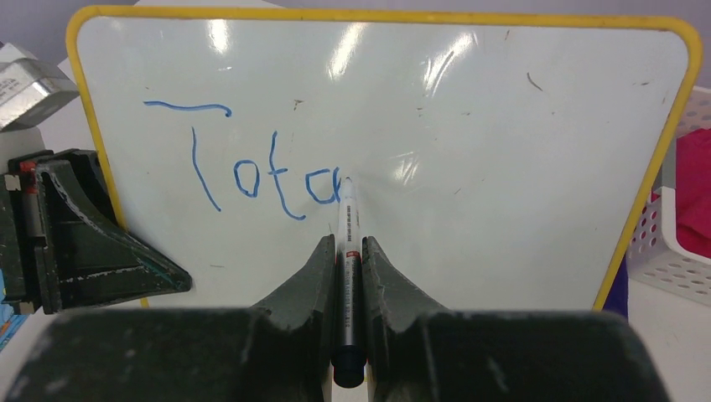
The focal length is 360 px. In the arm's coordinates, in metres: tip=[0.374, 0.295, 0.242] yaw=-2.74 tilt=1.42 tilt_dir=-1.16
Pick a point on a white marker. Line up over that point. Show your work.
White marker: at (348, 214)
Where the gripper would land: (349, 243)
Offset right in the picture ~ -0.001 m
Offset up in the picture ~ 0.015 m
Picture right, in the arm's axes = (cos(yaw), sin(yaw)) = (cos(-2.74), sin(-2.74)) = (-0.920, -0.391)
Picture up, in the arm's axes = (-sin(yaw), cos(yaw)) = (0.391, -0.920)
Move = offset right * picture right + offset up * picture up = -0.001 * (-0.920, -0.391) + 0.015 * (0.391, -0.920) = (0.007, -0.013) m
Target = tip + move = (0.374, 0.295) + (0.007, -0.013) = (0.381, 0.282) m
Distance to move = sqrt(0.007**2 + (-0.013)**2) = 0.015 m
Lined up before moving (within 0.02 m)? 0.015 < 0.02, so yes
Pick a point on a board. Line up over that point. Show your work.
Board: at (503, 159)
Where the gripper would land: (349, 243)
Offset right in the picture ~ 0.096 m
Offset up in the picture ~ 0.080 m
Picture right, in the arm's axes = (cos(yaw), sin(yaw)) = (cos(-2.74), sin(-2.74)) = (-0.920, -0.391)
Picture up, in the arm's axes = (-sin(yaw), cos(yaw)) = (0.391, -0.920)
Move = offset right * picture right + offset up * picture up = 0.096 * (-0.920, -0.391) + 0.080 * (0.391, -0.920) = (-0.057, -0.111) m
Target = tip + move = (0.374, 0.295) + (-0.057, -0.111) = (0.317, 0.184) m
Distance to move = sqrt((-0.057)**2 + (-0.111)**2) = 0.125 m
Lined up before moving (within 0.02 m)? 0.125 >= 0.02, so no
